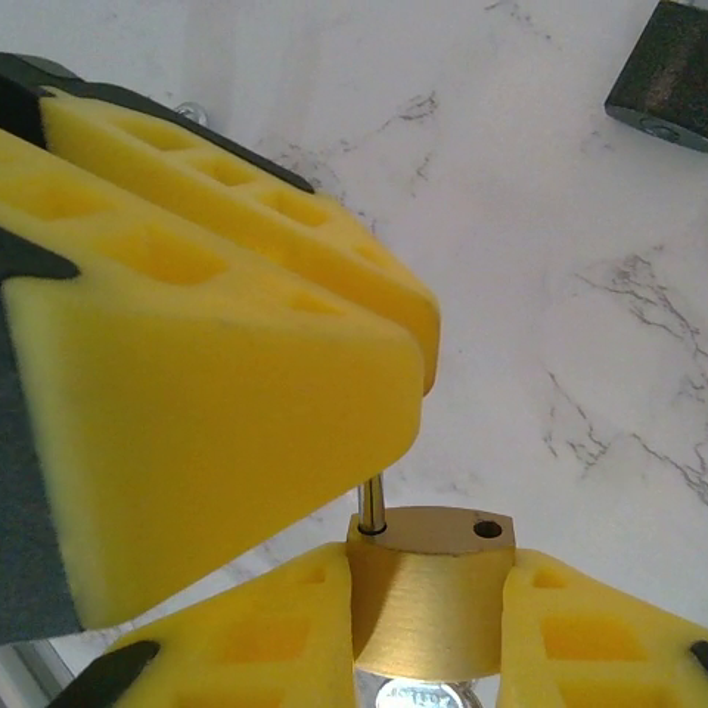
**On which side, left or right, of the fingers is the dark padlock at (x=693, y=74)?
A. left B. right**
B

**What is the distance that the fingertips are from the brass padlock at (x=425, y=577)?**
1.3 centimetres

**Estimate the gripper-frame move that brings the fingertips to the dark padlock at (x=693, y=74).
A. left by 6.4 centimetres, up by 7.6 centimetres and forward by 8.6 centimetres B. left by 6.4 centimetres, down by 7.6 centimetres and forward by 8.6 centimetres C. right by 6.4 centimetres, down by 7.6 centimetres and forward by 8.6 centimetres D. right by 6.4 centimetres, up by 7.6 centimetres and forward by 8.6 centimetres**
D

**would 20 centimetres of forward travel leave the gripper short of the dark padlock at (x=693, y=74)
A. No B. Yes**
A

